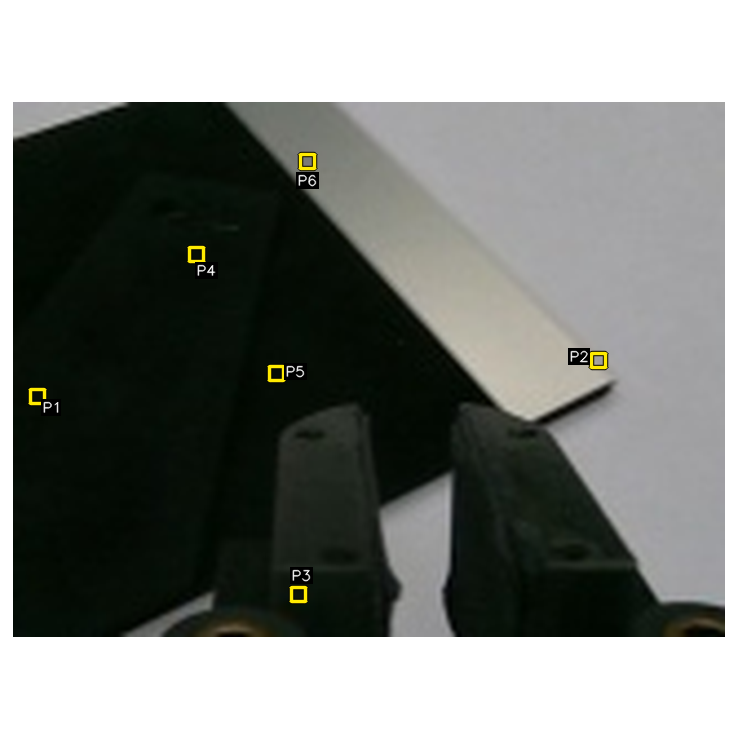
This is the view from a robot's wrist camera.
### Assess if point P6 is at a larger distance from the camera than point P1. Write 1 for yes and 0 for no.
1

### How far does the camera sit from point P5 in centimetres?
22.1 centimeters.

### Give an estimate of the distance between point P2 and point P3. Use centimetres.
17.0 centimeters.

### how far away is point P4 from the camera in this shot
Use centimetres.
24.0 centimeters.

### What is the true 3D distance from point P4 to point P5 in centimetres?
4.2 centimeters.

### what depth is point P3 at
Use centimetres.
7.8 centimeters.

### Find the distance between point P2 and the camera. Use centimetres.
23.5 centimeters.

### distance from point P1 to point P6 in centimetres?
10.6 centimeters.

